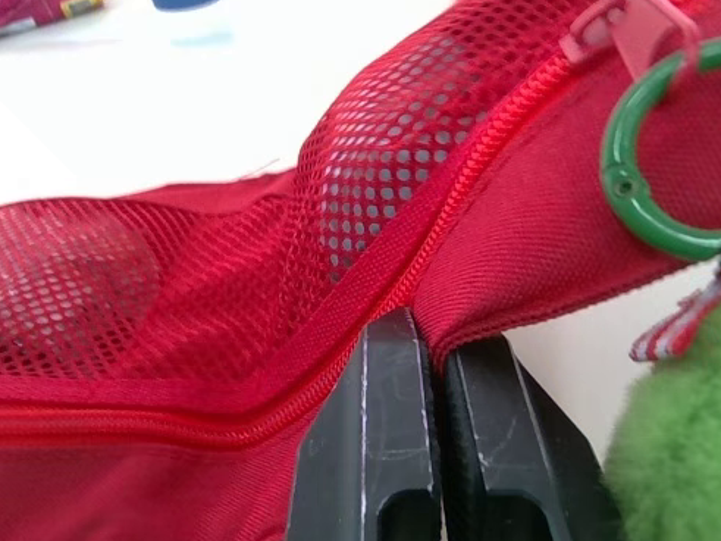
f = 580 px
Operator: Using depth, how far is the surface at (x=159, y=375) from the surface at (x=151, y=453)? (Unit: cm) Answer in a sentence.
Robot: The surface at (x=159, y=375) and the surface at (x=151, y=453) are 2.0 centimetres apart.
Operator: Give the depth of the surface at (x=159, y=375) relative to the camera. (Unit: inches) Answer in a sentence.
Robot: From where the picture was taken, the surface at (x=159, y=375) is about 5.4 inches away.
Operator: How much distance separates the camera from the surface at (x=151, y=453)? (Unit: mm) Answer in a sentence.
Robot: The surface at (x=151, y=453) is at a depth of 125 millimetres.
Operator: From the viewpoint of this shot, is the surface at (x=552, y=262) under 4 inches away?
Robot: Yes
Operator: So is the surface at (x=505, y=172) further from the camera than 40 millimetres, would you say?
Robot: Yes
